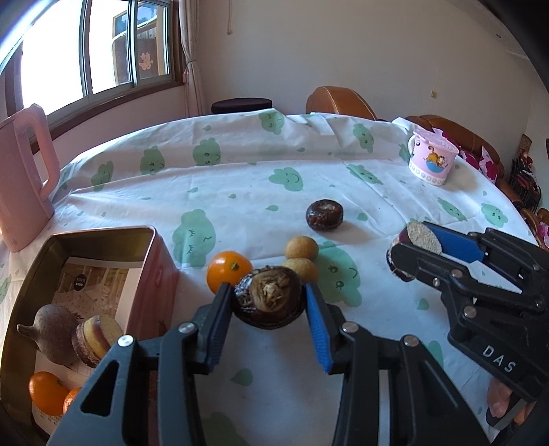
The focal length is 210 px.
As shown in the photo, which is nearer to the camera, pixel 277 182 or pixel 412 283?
pixel 412 283

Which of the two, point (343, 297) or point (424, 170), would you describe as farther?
point (424, 170)

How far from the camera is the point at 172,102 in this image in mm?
1550

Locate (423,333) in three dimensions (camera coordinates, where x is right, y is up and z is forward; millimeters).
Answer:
(123, -78, 118)

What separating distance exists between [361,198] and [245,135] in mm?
200

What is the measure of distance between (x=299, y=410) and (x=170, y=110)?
7.112ft

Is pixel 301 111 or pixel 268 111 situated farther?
pixel 301 111

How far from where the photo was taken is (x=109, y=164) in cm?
26.5

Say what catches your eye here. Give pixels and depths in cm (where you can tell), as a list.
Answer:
- open pink tin [151, 247]: 12.0 cm
- pink kettle [24, 178]
- brown pear-shaped fruit [55, 333]
- cartoon cup [432, 160]: 27.2 cm

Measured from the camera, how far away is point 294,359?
0.378ft

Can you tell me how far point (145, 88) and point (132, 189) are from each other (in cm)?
162.6

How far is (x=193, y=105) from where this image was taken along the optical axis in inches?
70.41

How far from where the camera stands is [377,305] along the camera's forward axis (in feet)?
0.462

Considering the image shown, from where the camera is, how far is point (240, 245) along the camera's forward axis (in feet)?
0.602

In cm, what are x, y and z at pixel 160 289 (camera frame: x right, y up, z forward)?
(-7.2, -3.6, 12.3)

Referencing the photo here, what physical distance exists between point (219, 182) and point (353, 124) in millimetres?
285

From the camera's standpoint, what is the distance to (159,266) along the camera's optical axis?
0.126 metres

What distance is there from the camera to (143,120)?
125.6cm
